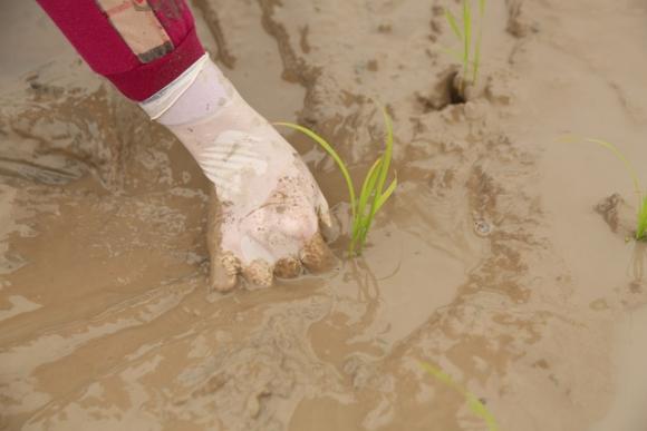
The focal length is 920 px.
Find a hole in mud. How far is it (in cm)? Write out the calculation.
Location: (443, 94)
Endpoints: (423, 109), (459, 80)
Apparent size = sqrt((459 - 423)**2 + (109 - 80)**2) = 46 px
Real size ~ 4.3 cm
Distance = focal length * real size / apparent size = 920 * 4.3 / 46 = 86.0 cm
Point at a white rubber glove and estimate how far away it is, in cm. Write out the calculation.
Location: (244, 182)
Endpoints: (189, 70), (296, 275)
Apparent size = sqrt((296 - 189)**2 + (275 - 70)**2) = 231 px
Real size ~ 18.5 cm
Distance = focal length * real size / apparent size = 920 * 18.5 / 231 = 73.7 cm
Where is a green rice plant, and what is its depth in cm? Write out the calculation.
Location: (368, 187)
Endpoints: (314, 131), (360, 253)
Apparent size = sqrt((360 - 314)**2 + (253 - 131)**2) = 130 px
Real size ~ 10.4 cm
Distance = focal length * real size / apparent size = 920 * 10.4 / 130 = 73.6 cm
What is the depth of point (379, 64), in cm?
86.3
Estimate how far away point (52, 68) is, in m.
0.847
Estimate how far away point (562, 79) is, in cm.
84.4
